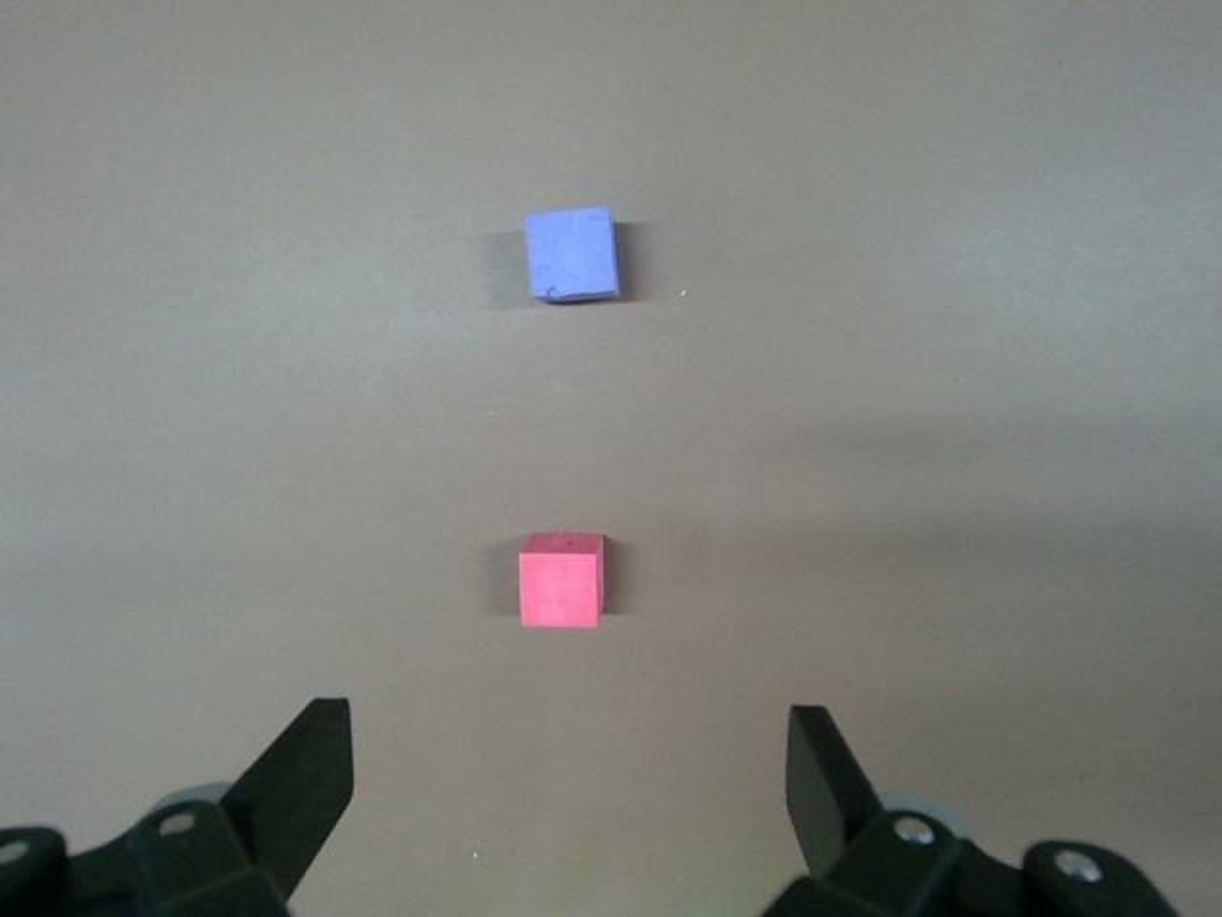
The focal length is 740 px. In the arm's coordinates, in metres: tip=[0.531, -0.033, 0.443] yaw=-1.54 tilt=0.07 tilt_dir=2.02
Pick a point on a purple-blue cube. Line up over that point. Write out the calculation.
Purple-blue cube: pixel (569, 243)
Going straight down, the gripper lands at: (638, 479)
Error right in the image ~ -0.044 m
Error up in the image ~ 0.178 m
Image right, in the arm's axes = (cos(yaw), sin(yaw)) = (cos(-1.54), sin(-1.54)) = (0.031, -1.000)
Image up, in the arm's axes = (-sin(yaw), cos(yaw)) = (1.000, 0.031)
Move = error right * image right + error up * image up = -0.044 * (0.031, -1.000) + 0.178 * (1.000, 0.031) = (0.177, 0.050) m
Goal = tip + move = (0.531, -0.033) + (0.177, 0.050) = (0.708, 0.017) m
Length of the move = sqrt(0.177**2 + 0.050**2) = 0.184 m
Lined up to begin with (within 0.02 m)? 0.184 >= 0.02, so no
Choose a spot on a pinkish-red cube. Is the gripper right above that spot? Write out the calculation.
Pinkish-red cube: pixel (558, 562)
Going straight down, the gripper lands at: (638, 479)
Error right in the image ~ -0.061 m
Error up in the image ~ -0.056 m
Image right, in the arm's axes = (cos(yaw), sin(yaw)) = (cos(-1.54), sin(-1.54)) = (0.031, -1.000)
Image up, in the arm's axes = (-sin(yaw), cos(yaw)) = (1.000, 0.031)
Move = error right * image right + error up * image up = -0.061 * (0.031, -1.000) + (-0.056) * (1.000, 0.031) = (-0.058, 0.059) m
Goal = tip + move = (0.531, -0.033) + (-0.058, 0.059) = (0.473, 0.026) m
Length of the move = sqrt((-0.058)**2 + 0.059**2) = 0.083 m
Lined up (within 0.02 m)? 0.083 >= 0.02, so no
